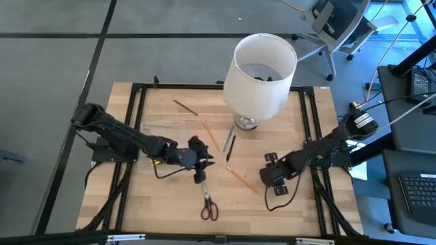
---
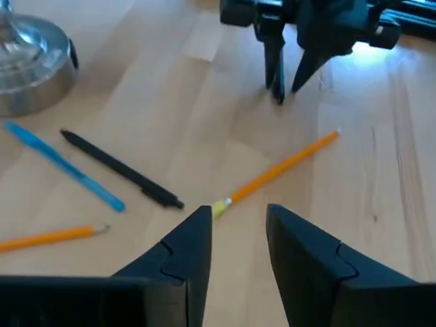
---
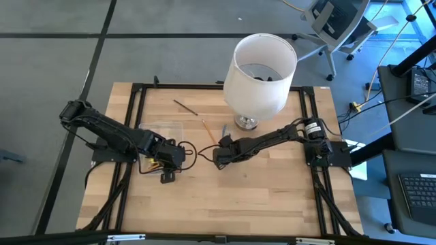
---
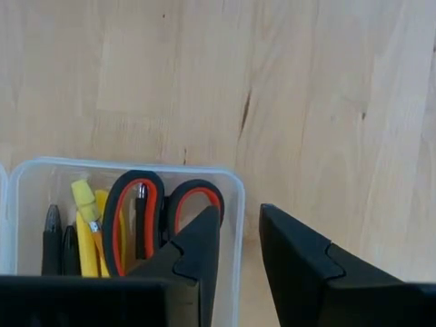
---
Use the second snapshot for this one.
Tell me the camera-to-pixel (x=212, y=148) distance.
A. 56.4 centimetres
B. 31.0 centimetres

B

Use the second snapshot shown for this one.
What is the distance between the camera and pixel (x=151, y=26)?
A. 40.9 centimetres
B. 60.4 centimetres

A

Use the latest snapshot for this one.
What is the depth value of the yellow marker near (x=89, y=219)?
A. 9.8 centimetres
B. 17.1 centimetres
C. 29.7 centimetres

B

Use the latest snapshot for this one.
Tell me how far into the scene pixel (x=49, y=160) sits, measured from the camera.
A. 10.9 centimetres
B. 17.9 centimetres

B

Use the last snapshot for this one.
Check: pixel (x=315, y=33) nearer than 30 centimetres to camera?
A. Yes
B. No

A

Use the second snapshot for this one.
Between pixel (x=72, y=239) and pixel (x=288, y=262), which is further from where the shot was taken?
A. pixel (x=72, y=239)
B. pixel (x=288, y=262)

A

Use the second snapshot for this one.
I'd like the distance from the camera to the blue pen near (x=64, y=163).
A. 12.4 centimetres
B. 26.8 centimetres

B

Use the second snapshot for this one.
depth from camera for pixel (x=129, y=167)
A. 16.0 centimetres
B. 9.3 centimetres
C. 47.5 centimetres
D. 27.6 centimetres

D

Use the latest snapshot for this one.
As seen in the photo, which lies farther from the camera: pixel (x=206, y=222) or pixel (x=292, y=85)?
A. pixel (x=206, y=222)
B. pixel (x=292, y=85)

B

